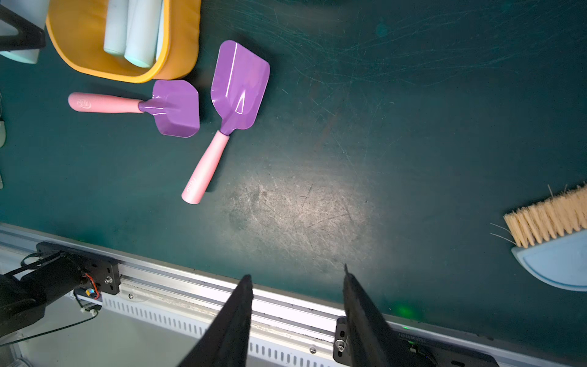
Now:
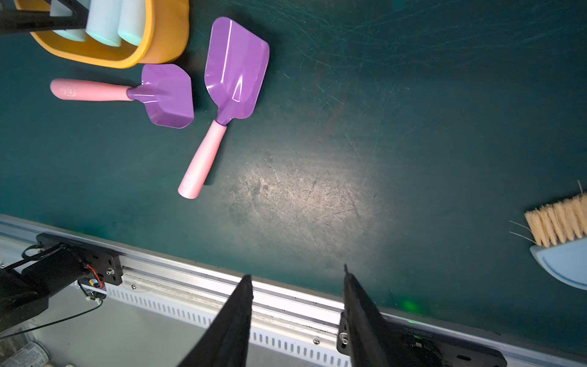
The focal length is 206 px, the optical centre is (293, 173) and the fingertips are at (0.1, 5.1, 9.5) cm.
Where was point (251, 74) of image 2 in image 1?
[253, 89]
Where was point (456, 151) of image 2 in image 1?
[438, 158]
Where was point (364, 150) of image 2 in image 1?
[355, 158]
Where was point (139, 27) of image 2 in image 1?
[155, 48]
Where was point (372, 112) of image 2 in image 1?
[361, 124]
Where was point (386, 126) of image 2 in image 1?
[375, 136]
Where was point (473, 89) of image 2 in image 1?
[449, 103]
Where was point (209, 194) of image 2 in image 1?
[210, 200]
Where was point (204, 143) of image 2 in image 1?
[207, 152]
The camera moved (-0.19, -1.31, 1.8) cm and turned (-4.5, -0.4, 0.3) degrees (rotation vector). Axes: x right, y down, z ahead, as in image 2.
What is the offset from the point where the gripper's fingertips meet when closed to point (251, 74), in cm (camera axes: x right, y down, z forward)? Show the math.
In image 1: (253, 89)
Lens distortion: small
Corrected for the turn = (253, 89) rotated by (4.5, 0.4, -0.3) degrees = (253, 70)
Shift in y = 70 − 74 = -4 px, too small to triangulate
Depth by eye ≈ 22.3 cm
Right of the camera ≈ -4.6 cm
Down from the camera ≈ -10.0 cm
From the fingertips = (right, down, depth) − fingertips = (-4.6, -10.0, 22.3) − (0.1, 5.1, 9.5) = (-4.7, -15.1, 12.8) cm
Between the fingers? no
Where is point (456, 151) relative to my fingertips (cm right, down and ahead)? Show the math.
In image 1: (438, 158)
Lens distortion: small
Corrected for the turn = (438, 158) rotated by (4.5, 0.4, -0.3) degrees = (441, 141)
Shift in x = 441 − 456 = -15 px
Pixels from centre = 441 − 293 = 148 px
Depth = (focal length × move right − pixels from centre × move ahead) ÷ shift = (206 × (-0.19) − 148 × 1.8) ÷ (-15) = (-39.14 − 266.4) ÷ (-15) = -305.54 ÷ (-15) = 20.4 cm
Right of the camera ≈ 16.2 cm
Down from the camera ≈ -2.0 cm
From the fingertips = (right, down, depth) − fingertips = (16.2, -2.0, 20.4) − (0.1, 5.1, 9.5) = (16.1, -7.1, 10.9) cm
Between the fingers? no
